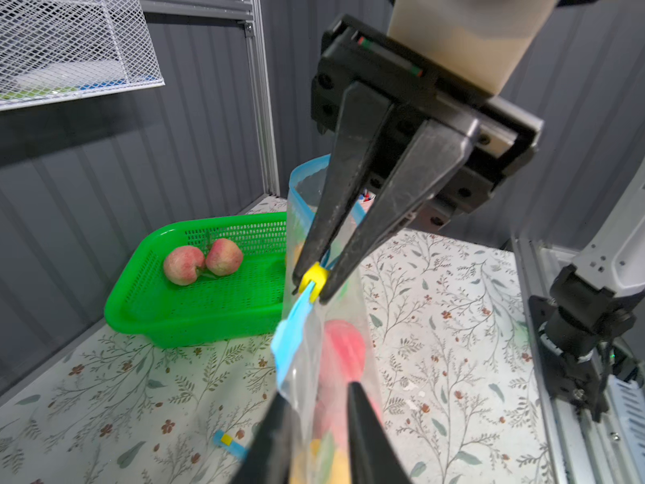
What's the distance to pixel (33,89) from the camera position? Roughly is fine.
29 centimeters.
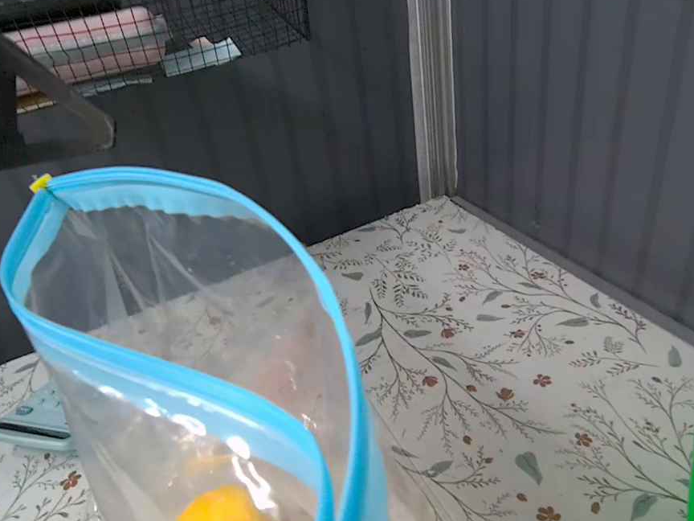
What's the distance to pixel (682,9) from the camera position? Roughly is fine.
48 centimeters.
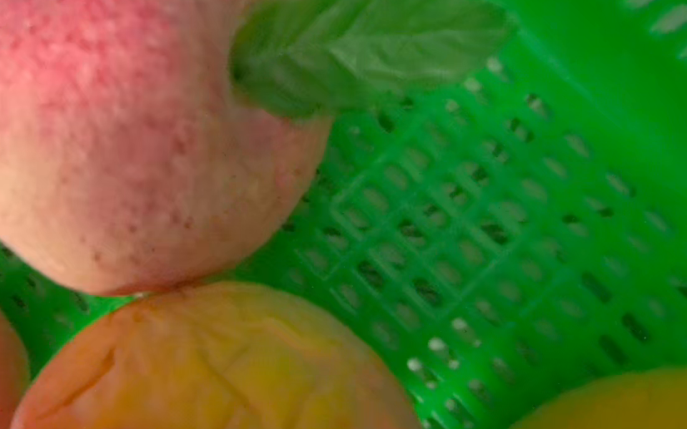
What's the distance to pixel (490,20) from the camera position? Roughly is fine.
7 centimeters.
